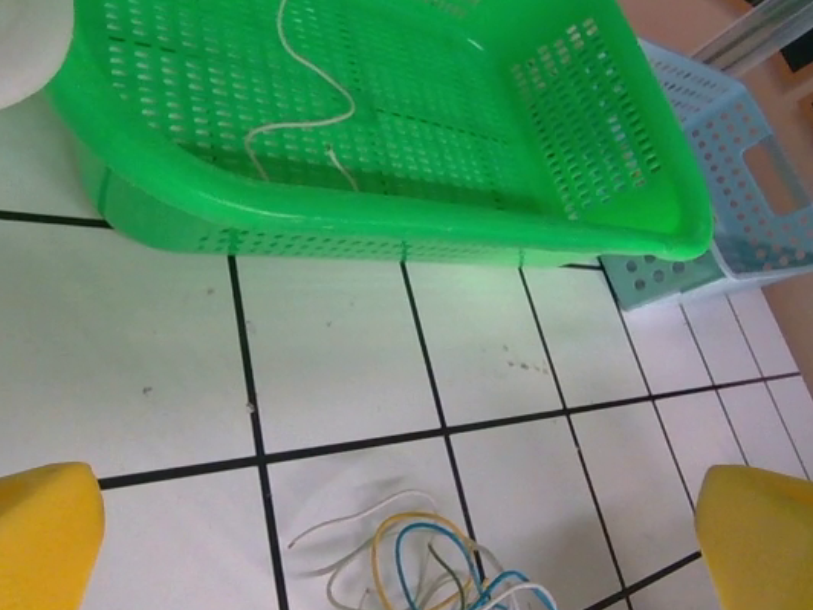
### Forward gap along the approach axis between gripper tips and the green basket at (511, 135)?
It's 15.0 in.

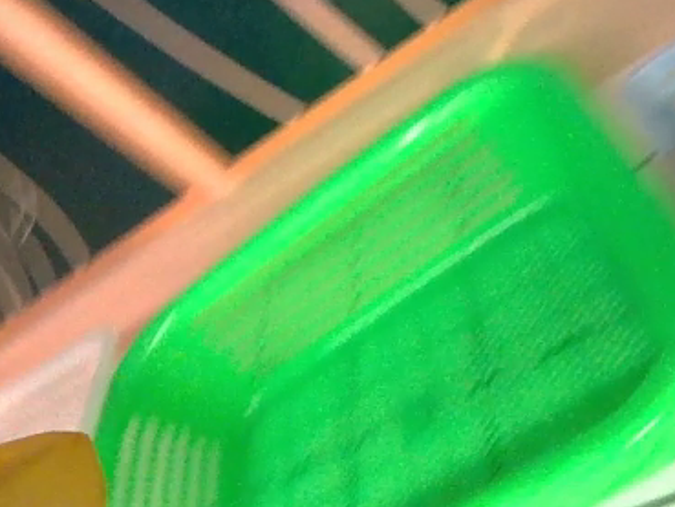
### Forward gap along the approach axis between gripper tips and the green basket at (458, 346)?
It's 11.4 in.

